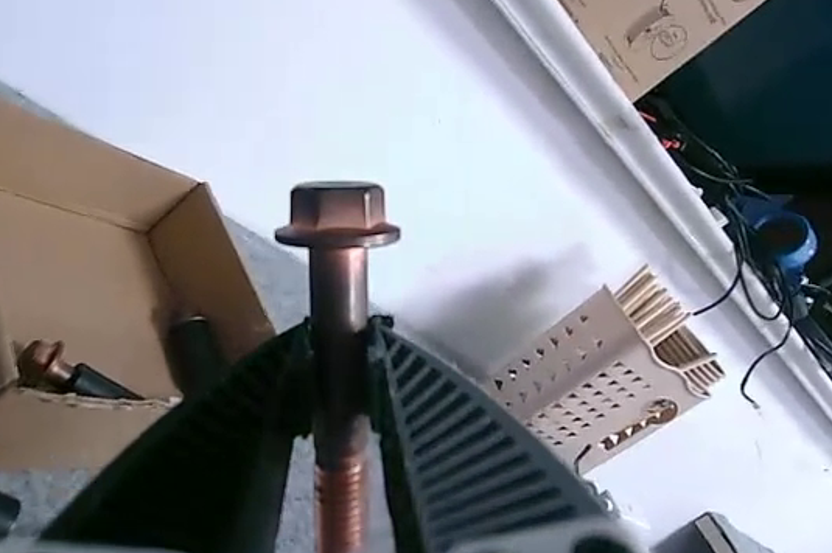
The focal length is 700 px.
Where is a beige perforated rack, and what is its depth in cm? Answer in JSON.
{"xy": [618, 368], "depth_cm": 56.3}
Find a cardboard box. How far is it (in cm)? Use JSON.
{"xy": [33, 232], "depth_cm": 33.6}
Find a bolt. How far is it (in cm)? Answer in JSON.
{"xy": [338, 216], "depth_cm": 12.6}
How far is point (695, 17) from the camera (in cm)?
54.8
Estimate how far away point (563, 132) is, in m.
0.562
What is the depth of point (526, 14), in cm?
45.6
